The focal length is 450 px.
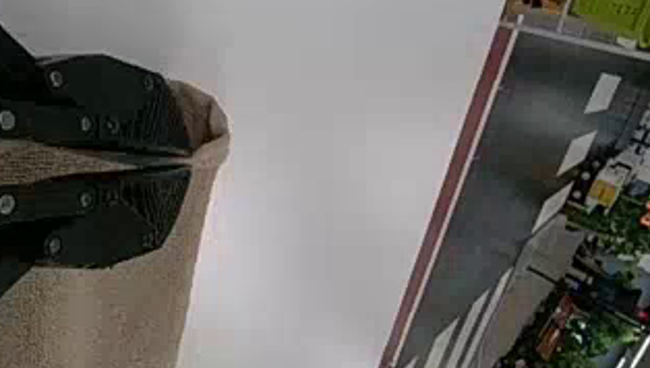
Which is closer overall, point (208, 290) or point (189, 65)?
point (189, 65)

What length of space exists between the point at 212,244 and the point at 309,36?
159 mm

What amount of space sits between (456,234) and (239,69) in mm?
3659

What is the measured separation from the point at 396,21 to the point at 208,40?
0.557ft

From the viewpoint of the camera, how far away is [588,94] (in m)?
5.487

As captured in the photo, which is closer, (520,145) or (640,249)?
(520,145)

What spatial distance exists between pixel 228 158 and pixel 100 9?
118mm

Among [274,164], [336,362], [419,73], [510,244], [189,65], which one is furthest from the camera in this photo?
[510,244]

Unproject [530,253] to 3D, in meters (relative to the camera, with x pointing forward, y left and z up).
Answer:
(6.811, -3.163, -1.065)

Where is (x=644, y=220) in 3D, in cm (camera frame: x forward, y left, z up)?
(788.8, -579.4, -66.1)

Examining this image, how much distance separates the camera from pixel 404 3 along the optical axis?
35.0cm

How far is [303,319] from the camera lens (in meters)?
0.458

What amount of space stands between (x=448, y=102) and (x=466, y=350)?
6.463 m

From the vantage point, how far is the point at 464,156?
3.048 m

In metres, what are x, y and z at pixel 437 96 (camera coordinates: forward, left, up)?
(0.462, -0.118, 0.092)

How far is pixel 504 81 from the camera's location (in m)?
3.027

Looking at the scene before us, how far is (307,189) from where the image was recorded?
0.368m

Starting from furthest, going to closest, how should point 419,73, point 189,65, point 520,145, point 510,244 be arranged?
1. point 510,244
2. point 520,145
3. point 419,73
4. point 189,65

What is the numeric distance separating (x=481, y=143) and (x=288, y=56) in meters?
3.160

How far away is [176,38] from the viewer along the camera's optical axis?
0.775ft

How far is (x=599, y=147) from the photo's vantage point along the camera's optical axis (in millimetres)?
8355

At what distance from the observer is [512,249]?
5.858 m

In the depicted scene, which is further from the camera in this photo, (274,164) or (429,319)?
(429,319)
